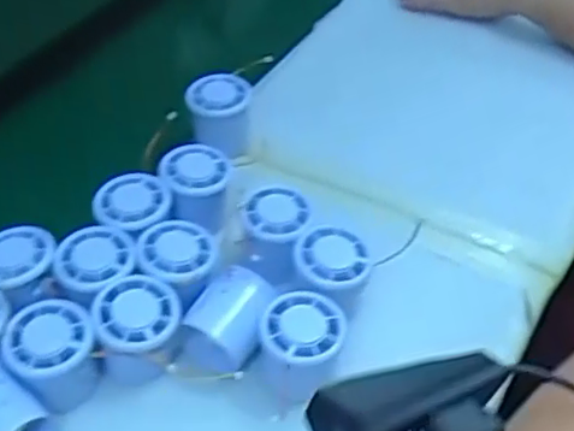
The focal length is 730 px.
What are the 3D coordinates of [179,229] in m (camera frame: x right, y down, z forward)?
(-0.078, 0.010, 0.528)

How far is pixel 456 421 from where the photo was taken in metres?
0.239

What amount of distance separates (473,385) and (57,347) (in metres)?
0.292

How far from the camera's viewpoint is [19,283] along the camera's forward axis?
489 millimetres

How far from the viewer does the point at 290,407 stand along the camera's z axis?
50.3 centimetres

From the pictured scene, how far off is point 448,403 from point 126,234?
0.329 meters

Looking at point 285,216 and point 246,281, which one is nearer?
point 246,281

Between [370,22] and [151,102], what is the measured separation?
64.2 cm

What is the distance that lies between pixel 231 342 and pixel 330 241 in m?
0.102

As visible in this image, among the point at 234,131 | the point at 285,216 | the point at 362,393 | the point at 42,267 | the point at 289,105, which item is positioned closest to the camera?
the point at 362,393

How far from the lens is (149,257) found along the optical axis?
50.7 centimetres

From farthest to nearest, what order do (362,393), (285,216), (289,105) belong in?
(289,105)
(285,216)
(362,393)

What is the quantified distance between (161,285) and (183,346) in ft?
0.170

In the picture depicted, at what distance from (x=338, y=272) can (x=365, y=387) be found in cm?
26.0

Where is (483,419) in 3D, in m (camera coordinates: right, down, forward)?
(0.065, 0.067, 0.246)

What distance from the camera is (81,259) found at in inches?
19.82

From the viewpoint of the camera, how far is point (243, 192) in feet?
1.873

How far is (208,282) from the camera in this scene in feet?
1.645

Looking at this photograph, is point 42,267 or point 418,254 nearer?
point 42,267

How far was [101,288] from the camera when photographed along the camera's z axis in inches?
19.30

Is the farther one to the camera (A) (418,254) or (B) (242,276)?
(A) (418,254)

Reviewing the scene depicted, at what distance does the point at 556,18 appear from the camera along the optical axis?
0.835 metres

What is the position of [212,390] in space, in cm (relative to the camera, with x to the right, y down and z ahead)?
(-5.1, 12.0, 50.2)
